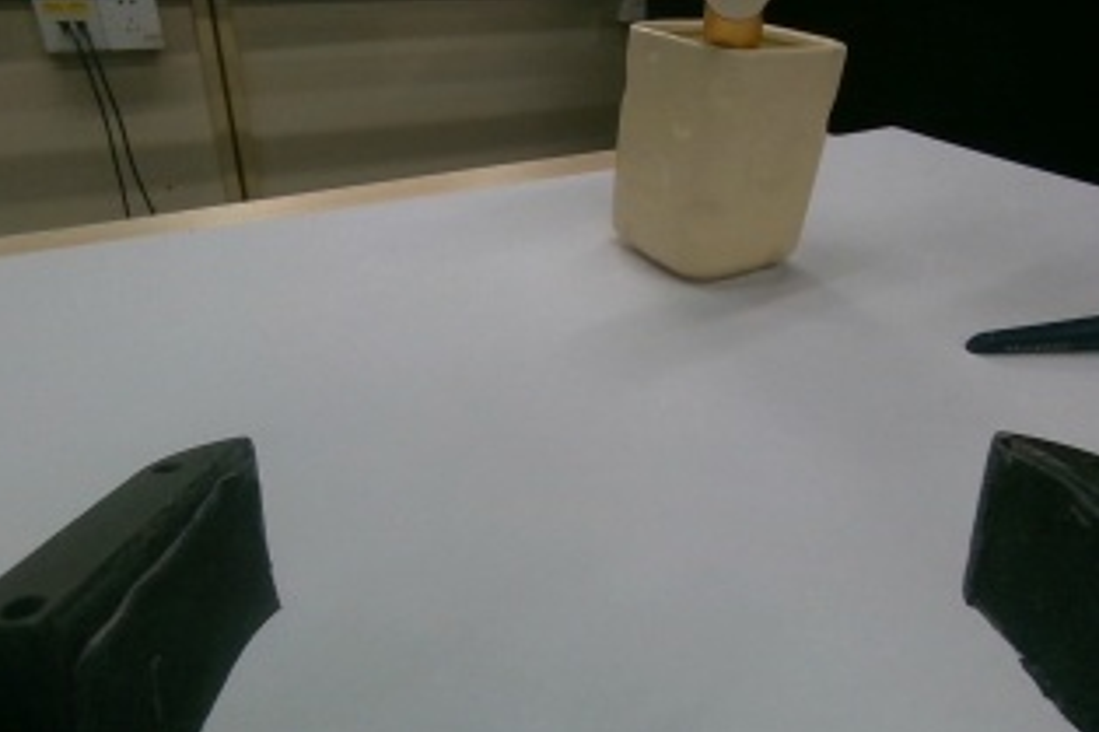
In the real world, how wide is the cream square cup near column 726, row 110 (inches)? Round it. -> 4
